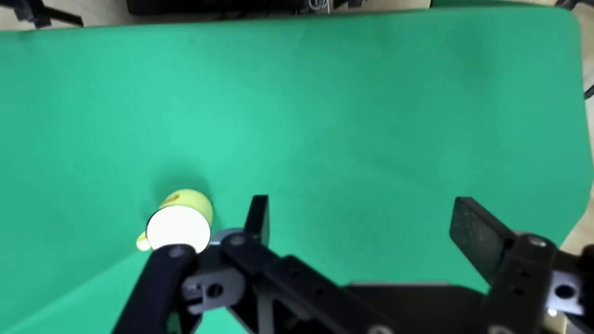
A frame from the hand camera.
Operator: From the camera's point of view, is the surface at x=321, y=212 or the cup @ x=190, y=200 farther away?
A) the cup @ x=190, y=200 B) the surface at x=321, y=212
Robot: B
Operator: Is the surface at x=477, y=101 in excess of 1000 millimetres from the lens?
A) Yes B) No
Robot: B
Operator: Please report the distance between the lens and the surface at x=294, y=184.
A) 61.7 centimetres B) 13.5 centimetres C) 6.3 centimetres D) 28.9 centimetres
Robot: A
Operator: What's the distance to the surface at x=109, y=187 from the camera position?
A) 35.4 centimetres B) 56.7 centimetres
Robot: B
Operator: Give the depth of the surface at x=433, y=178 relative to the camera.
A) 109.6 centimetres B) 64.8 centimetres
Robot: B
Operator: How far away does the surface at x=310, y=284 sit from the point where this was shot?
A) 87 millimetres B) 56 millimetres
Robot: A
